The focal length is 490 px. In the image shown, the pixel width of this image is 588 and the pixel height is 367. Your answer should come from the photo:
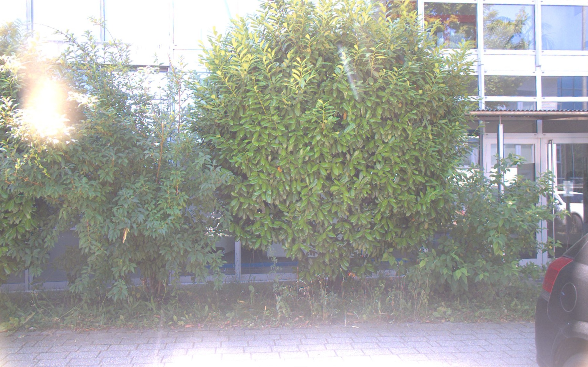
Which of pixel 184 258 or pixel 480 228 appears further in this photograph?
pixel 480 228

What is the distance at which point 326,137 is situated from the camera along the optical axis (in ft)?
16.2

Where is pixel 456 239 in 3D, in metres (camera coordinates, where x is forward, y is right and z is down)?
(6.22, 1.98, 0.71)

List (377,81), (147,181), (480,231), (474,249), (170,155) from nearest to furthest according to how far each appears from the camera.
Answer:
(170,155) < (147,181) < (377,81) < (480,231) < (474,249)

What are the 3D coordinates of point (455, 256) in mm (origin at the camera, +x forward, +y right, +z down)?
(6172, 1954, 902)

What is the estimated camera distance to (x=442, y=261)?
214 inches

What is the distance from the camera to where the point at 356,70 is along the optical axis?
17.2 feet

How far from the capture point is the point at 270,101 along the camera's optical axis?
17.1ft

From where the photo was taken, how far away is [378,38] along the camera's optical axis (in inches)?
206

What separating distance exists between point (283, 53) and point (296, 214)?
1.73m

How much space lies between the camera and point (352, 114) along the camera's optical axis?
199 inches

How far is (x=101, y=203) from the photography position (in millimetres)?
4781

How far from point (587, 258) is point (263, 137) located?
3.15 m

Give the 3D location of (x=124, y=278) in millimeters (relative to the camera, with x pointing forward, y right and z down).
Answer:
(5598, -1969, 1057)

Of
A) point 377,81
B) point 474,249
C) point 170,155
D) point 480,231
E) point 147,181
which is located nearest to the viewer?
point 170,155

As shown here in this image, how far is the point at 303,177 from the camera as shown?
519cm

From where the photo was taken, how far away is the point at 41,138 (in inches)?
165

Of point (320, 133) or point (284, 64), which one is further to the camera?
point (284, 64)

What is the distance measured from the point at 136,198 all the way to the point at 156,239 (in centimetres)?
43

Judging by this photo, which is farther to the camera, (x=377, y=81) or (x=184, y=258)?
(x=377, y=81)

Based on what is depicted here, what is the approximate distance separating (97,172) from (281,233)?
197cm

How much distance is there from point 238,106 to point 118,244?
1.76m

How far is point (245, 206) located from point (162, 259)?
1.05 meters
